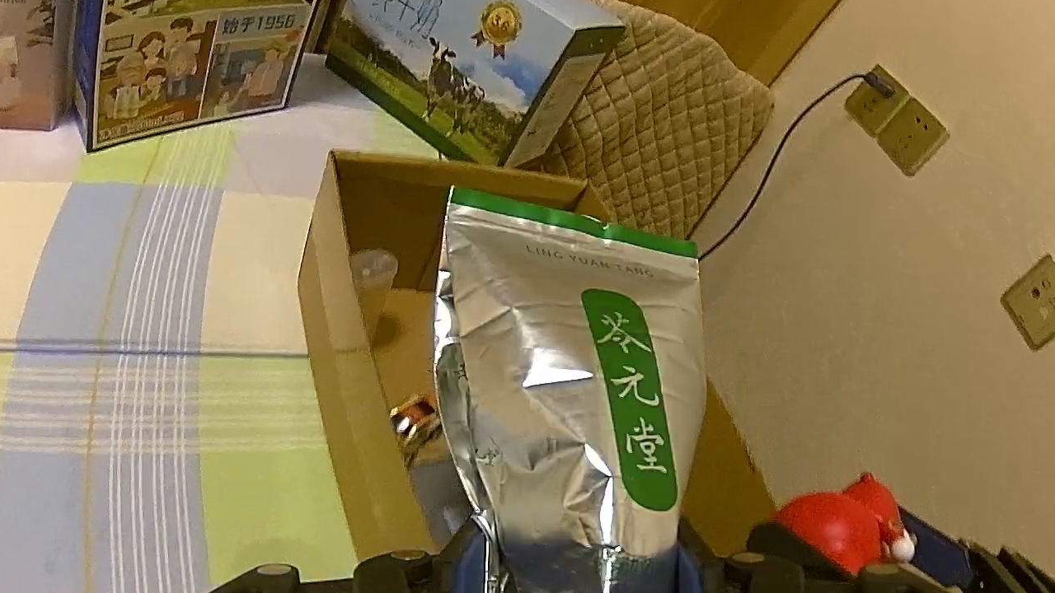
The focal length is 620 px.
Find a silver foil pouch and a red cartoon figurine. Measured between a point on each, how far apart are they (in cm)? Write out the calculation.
Silver foil pouch: at (567, 325), depth ≈ 14.3 cm
Red cartoon figurine: at (855, 526), depth ≈ 20.0 cm
Offset in the image plane ≈ 12.0 cm
Depth offset = 20.0 - 14.3 = 5.7 cm
Total distance = √(offset in the image plane² + depth offset²) = √(12.0² + 5.7²) = 13.3 cm
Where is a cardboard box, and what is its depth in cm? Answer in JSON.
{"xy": [462, 39], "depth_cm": 53.9}
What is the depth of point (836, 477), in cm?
83.3
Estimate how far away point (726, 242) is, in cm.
100.5
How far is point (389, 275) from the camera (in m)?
0.39
